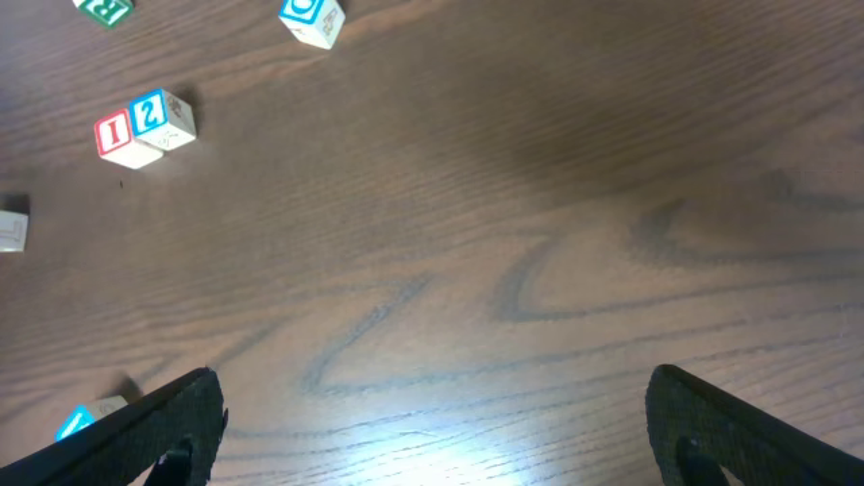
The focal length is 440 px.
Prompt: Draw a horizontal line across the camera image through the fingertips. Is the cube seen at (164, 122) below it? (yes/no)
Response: no

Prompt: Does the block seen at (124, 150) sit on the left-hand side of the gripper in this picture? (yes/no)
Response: yes

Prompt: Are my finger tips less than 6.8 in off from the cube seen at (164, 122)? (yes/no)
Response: no

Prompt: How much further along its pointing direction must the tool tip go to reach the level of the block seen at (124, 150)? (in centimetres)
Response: ~24.3 cm

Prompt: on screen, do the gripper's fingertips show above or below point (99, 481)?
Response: above

